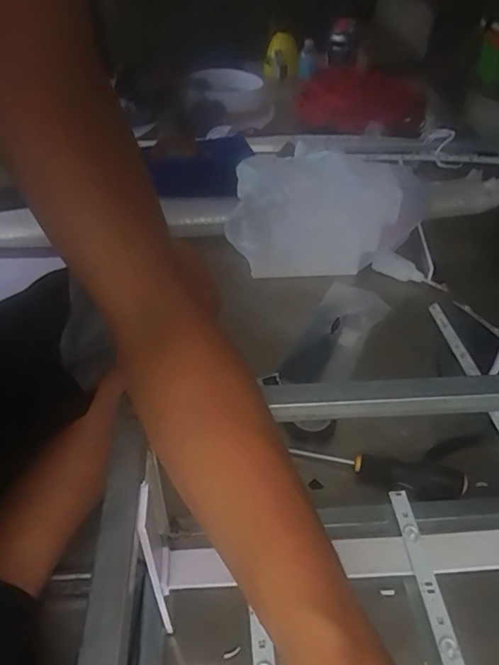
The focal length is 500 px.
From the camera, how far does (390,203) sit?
0.69m

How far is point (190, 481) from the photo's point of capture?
0.868 feet

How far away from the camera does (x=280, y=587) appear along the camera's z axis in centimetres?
22.9

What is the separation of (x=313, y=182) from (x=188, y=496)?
577mm

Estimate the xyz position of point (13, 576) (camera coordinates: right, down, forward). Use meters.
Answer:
(-0.199, 0.206, 0.418)

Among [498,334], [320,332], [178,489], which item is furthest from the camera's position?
[320,332]

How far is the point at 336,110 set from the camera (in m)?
1.11

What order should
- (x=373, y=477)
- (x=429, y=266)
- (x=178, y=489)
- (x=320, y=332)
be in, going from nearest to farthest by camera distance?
(x=178, y=489) → (x=373, y=477) → (x=320, y=332) → (x=429, y=266)

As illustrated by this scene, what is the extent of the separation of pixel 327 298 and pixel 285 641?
54.4 centimetres

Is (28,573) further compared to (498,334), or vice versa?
(498,334)

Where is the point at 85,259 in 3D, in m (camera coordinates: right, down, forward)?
(-0.090, -0.040, 0.273)

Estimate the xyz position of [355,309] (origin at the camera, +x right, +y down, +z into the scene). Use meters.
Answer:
(0.149, -0.032, 0.697)

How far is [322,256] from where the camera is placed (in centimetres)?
73.6

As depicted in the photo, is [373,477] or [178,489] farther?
[373,477]

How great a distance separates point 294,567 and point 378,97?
115.8cm

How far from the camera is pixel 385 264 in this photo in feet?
2.50

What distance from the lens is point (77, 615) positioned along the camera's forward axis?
0.43 metres

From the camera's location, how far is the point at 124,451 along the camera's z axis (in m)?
0.32

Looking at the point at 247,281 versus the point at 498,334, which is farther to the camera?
the point at 247,281

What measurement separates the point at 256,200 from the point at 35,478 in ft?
1.48

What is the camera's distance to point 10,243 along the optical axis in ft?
2.58

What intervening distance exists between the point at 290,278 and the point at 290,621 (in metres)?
0.57

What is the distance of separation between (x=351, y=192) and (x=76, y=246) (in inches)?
20.47
